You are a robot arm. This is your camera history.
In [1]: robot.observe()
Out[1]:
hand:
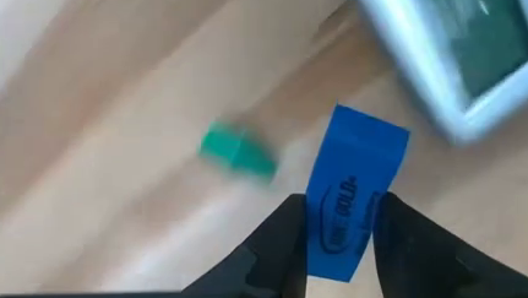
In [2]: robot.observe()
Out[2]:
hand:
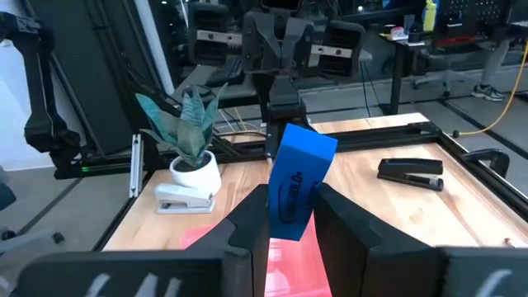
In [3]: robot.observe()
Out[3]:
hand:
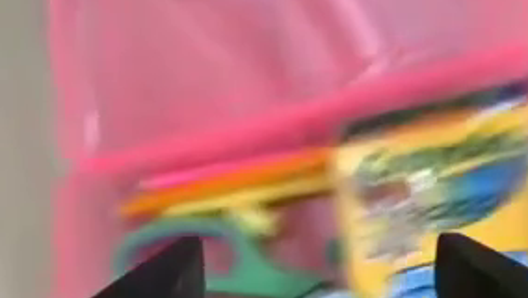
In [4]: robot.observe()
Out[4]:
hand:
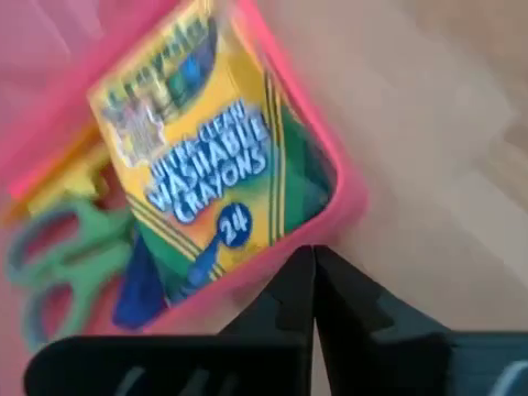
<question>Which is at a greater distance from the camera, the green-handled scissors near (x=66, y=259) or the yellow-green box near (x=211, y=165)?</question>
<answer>the green-handled scissors</answer>
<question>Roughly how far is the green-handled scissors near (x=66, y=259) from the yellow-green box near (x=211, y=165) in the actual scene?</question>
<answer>4.4 inches</answer>
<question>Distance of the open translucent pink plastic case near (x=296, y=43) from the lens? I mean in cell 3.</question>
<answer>10.9 inches</answer>
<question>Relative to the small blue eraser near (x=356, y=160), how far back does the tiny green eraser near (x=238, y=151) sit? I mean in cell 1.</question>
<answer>1.2 inches</answer>
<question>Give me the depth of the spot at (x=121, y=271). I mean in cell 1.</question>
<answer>6.6 inches</answer>
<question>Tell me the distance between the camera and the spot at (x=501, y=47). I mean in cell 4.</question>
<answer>4.5 inches</answer>
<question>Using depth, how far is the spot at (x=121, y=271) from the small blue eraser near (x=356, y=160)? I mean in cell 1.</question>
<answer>4.6 inches</answer>
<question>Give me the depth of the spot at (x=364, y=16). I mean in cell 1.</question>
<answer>4.3 inches</answer>
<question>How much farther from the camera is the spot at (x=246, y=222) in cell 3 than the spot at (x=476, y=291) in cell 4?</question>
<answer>5.6 inches</answer>
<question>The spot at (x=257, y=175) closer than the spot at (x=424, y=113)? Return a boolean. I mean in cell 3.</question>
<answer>false</answer>
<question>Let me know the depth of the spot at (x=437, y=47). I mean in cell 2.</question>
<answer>78.0 inches</answer>
